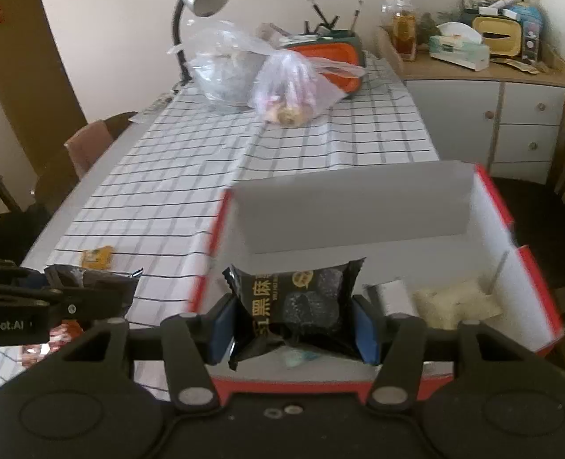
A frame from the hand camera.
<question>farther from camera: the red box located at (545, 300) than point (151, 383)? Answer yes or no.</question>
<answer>no</answer>
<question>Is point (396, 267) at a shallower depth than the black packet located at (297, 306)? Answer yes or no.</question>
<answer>no</answer>
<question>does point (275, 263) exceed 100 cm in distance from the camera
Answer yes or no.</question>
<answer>no</answer>
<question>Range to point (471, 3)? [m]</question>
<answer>0.753 m.</answer>
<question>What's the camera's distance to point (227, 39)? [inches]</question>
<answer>Approximately 27.0 in.</answer>
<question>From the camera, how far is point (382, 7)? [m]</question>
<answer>Roughly 0.808 m.</answer>
